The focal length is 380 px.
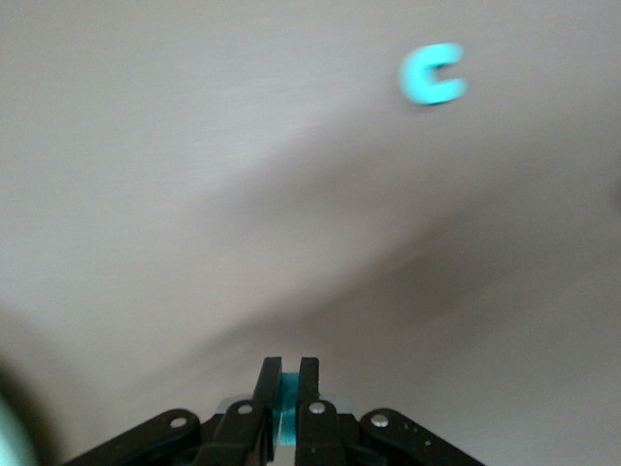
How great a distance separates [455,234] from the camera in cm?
18.7

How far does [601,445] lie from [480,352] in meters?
0.09

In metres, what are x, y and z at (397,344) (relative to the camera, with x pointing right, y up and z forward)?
(0.045, -0.057, 0.201)

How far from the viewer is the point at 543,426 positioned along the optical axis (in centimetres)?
21.0

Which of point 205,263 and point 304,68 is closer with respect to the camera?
point 304,68

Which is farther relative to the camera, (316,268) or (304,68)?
(316,268)

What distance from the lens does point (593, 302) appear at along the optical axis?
19.2 cm

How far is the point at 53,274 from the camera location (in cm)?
19.9

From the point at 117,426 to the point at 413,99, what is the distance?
24.3 centimetres

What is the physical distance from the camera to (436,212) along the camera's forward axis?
0.18 metres

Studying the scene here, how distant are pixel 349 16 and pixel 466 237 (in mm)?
117

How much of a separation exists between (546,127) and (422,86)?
63 millimetres

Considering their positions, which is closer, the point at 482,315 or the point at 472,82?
the point at 472,82

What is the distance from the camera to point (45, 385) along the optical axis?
215 mm

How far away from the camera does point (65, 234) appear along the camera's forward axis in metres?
0.19

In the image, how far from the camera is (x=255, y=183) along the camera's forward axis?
184 millimetres

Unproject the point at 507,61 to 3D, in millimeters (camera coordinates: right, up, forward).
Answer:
(88, 79, 168)

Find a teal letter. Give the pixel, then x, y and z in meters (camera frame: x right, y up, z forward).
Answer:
(288, 413), at (-0.009, -0.063, 0.134)
